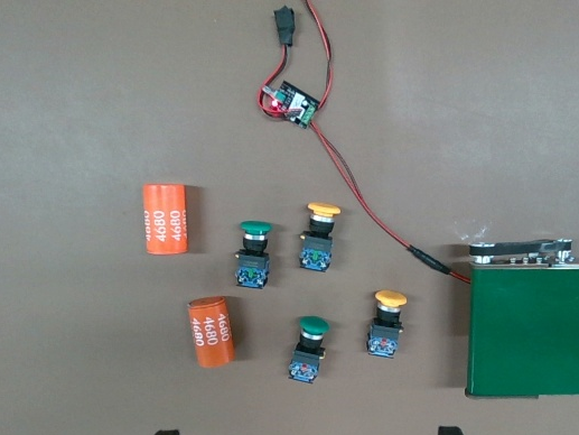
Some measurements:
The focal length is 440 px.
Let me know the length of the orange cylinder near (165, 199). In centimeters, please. 7.9
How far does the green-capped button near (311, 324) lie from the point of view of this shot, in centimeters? 53.6
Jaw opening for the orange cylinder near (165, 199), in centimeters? 4.6
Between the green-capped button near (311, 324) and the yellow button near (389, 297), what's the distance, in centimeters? 10.0
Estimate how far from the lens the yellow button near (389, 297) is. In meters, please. 0.523
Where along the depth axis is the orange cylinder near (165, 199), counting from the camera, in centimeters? 49.5
